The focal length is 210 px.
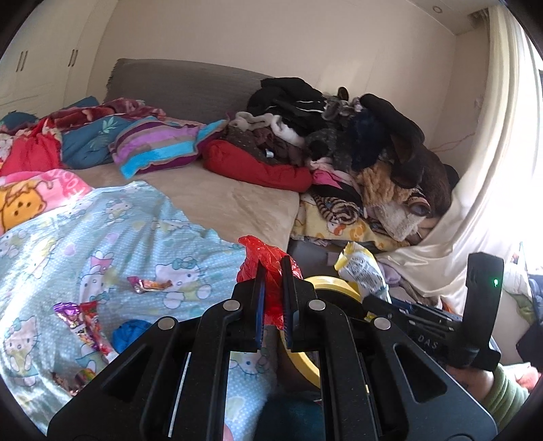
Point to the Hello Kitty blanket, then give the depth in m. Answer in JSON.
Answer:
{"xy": [102, 237], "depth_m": 0.326}

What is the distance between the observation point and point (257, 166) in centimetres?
89.7

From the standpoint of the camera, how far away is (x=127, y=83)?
1313mm

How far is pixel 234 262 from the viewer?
0.423 meters

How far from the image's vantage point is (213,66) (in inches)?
53.67

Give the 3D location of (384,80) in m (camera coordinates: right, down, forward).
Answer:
(0.975, -1.172, 1.333)

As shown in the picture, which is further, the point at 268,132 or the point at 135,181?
the point at 268,132

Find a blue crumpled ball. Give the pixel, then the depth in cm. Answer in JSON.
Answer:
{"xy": [129, 334], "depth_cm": 19.2}

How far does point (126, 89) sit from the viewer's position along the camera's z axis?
1324mm

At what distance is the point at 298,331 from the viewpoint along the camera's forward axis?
0.221ft

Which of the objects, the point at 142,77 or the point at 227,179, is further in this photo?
the point at 142,77

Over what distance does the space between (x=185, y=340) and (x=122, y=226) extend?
0.444m

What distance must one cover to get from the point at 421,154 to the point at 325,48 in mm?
1243

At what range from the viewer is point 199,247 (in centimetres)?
42.2

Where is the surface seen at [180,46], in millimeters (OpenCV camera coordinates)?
(-863, -1607, 1351)

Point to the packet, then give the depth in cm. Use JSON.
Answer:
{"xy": [363, 271], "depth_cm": 20.6}

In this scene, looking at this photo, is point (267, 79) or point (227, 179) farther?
point (267, 79)

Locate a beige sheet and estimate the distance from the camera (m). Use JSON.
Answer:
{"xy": [217, 190], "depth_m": 0.745}

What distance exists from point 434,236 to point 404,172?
0.382 metres

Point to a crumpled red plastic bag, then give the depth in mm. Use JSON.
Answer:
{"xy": [263, 253], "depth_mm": 125}

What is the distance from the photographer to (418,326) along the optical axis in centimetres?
12.8

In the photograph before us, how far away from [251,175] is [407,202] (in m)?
0.742
